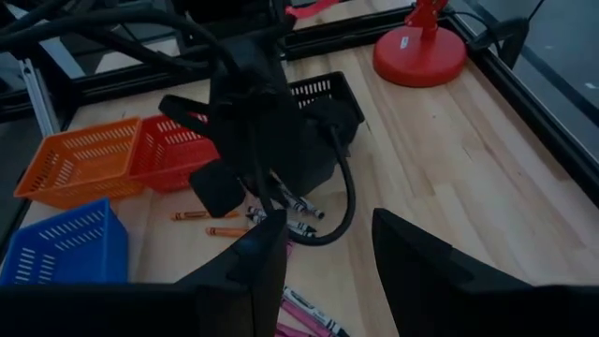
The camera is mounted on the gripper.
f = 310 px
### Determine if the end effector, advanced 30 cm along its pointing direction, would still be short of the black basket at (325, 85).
yep

